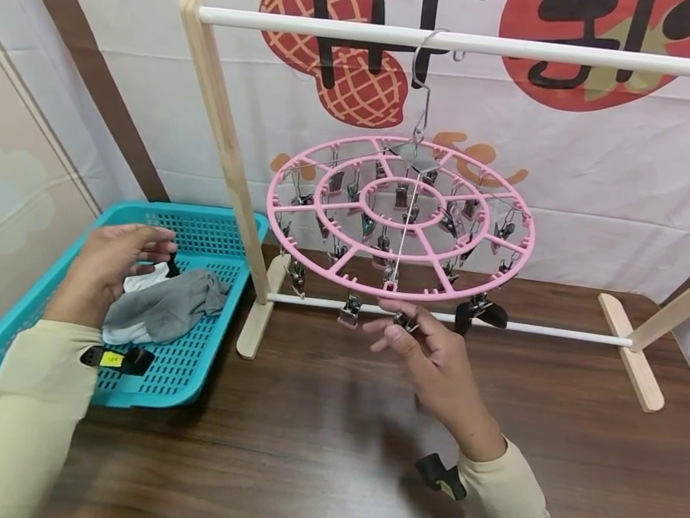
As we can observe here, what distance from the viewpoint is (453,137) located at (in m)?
0.528

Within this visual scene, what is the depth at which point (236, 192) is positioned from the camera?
0.444 meters

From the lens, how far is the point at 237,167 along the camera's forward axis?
0.425 m

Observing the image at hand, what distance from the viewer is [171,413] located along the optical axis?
52.8 centimetres

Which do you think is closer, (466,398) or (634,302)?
(466,398)

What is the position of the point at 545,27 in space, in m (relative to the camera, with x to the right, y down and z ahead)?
(0.221, -0.284, 0.406)

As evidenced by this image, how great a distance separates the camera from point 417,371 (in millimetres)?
331

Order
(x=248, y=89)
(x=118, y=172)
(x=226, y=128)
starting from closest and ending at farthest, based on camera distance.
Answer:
1. (x=226, y=128)
2. (x=248, y=89)
3. (x=118, y=172)

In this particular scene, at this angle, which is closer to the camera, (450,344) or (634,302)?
(450,344)

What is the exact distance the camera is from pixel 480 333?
0.650m

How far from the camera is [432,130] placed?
529 millimetres

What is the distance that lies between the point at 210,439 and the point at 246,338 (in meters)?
0.152

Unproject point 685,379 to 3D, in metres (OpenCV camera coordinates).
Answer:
(0.522, 0.206, 0.569)

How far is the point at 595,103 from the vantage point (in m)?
0.458

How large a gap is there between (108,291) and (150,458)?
0.243 m

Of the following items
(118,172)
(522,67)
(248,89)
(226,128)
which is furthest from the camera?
(118,172)

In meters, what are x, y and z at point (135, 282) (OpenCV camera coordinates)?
(-0.322, 0.040, 0.620)

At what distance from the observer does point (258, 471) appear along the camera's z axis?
472 mm

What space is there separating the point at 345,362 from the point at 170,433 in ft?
0.792

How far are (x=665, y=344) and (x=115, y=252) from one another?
0.793m

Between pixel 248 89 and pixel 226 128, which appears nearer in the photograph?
pixel 226 128

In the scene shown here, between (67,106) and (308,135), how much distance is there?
0.345 metres

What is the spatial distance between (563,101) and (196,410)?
0.641 m
